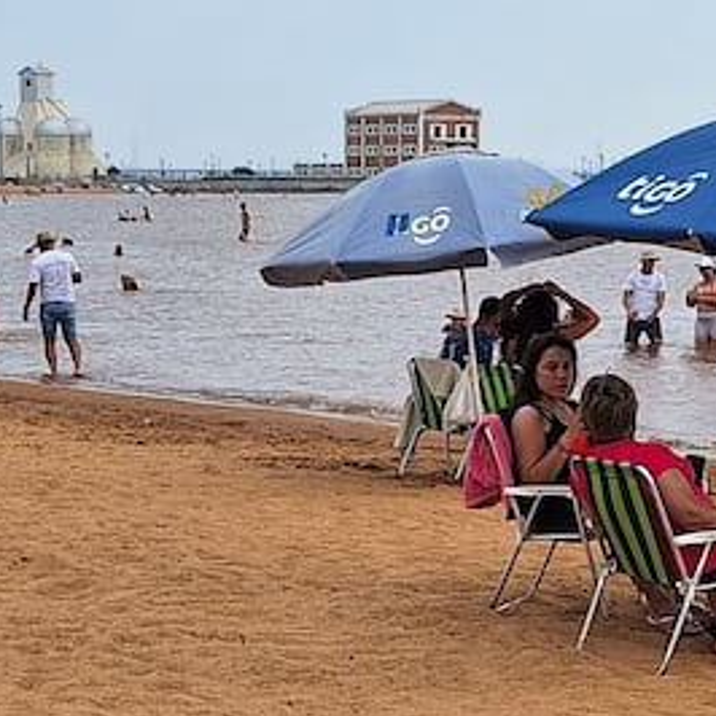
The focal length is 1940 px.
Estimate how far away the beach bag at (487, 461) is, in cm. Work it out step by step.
Edges: (485, 415), (490, 507)
True size ~ 34.3 cm
Size in pixels = sqrt((490 - 485)**2 + (507 - 415)**2) = 92 px
Distance = focal length * true size / size in pixels = 1940 * 34.3 / 92 = 723.3 cm
